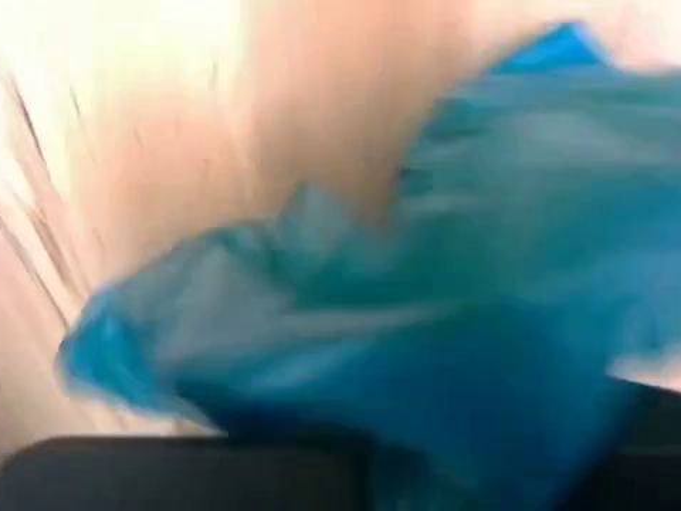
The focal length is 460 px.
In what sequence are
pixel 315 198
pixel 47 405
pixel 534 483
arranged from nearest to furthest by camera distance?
pixel 534 483
pixel 315 198
pixel 47 405

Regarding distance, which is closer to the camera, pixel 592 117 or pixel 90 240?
pixel 592 117

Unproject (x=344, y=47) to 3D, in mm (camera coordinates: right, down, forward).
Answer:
(1, -41, 90)

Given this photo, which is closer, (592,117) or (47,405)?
(592,117)

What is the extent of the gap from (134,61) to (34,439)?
11.4cm

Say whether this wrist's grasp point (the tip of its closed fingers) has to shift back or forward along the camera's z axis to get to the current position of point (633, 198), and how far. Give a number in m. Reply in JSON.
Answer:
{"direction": "back", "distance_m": 0.031}

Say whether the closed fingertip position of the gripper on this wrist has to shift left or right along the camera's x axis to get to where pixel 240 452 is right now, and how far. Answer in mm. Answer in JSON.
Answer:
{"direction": "left", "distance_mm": 19}

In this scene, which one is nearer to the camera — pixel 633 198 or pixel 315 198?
pixel 633 198

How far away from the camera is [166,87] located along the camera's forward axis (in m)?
0.093

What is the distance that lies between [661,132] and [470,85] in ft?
0.118

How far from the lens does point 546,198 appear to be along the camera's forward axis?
7.7 centimetres

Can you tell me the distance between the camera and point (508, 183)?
79 mm

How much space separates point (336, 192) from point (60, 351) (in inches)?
3.41

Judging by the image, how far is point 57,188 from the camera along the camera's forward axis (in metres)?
0.102

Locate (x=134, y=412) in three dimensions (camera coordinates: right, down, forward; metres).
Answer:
(-0.060, 0.046, 0.132)

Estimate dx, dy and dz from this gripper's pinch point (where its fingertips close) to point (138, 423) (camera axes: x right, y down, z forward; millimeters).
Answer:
(-71, 30, 26)

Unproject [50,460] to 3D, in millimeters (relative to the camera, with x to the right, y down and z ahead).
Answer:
(-23, 16, 36)

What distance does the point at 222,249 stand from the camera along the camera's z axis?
10.4cm

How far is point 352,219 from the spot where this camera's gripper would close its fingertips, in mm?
29

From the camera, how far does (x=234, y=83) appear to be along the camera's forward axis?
0.305 ft

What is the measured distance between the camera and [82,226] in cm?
10.6

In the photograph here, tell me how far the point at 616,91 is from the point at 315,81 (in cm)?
5.8

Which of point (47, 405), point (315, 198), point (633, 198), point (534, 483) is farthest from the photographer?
point (47, 405)

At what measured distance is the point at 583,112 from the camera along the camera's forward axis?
0.280 ft

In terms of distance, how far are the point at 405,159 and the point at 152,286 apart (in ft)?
0.210

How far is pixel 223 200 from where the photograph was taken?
0.104 meters
